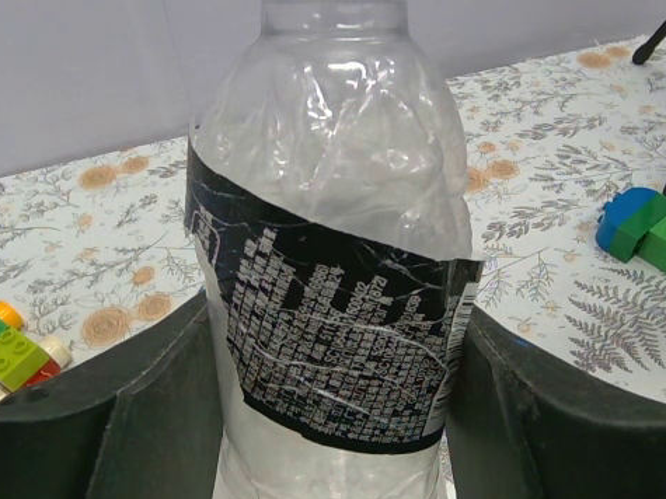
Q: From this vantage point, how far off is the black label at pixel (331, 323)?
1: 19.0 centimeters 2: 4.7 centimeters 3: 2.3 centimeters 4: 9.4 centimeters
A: 4
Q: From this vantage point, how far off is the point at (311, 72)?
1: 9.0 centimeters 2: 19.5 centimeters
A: 1
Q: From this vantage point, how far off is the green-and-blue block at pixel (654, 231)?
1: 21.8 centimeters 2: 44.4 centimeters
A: 2
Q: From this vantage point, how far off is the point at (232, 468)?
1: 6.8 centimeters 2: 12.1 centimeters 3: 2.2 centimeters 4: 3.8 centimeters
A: 2
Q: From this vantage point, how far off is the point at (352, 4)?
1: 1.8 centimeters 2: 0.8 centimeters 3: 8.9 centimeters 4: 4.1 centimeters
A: 3
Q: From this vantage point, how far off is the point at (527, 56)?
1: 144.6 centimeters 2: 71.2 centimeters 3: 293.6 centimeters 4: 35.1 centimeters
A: 2
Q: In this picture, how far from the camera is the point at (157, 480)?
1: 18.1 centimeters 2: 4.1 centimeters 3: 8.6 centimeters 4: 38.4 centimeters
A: 3
